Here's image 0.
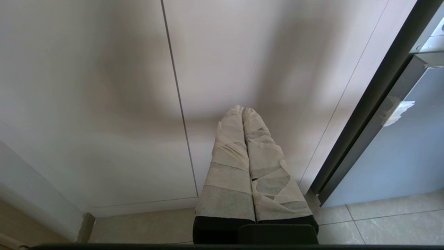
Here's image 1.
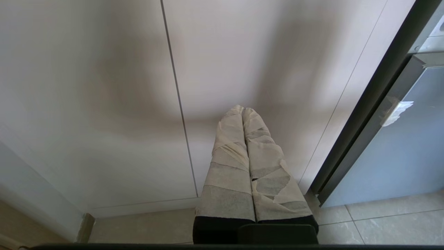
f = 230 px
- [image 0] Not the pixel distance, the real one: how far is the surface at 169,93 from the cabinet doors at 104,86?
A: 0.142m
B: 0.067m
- A: 0.142m
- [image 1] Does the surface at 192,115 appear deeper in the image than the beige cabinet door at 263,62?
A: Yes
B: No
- A: Yes
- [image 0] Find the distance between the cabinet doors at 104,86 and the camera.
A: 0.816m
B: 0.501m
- B: 0.501m
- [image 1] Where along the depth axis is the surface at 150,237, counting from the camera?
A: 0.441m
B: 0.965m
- B: 0.965m
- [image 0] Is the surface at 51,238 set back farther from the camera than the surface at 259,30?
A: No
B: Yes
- B: Yes
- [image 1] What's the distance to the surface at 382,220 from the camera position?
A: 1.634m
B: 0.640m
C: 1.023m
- C: 1.023m
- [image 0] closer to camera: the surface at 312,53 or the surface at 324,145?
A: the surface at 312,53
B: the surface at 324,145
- A: the surface at 312,53
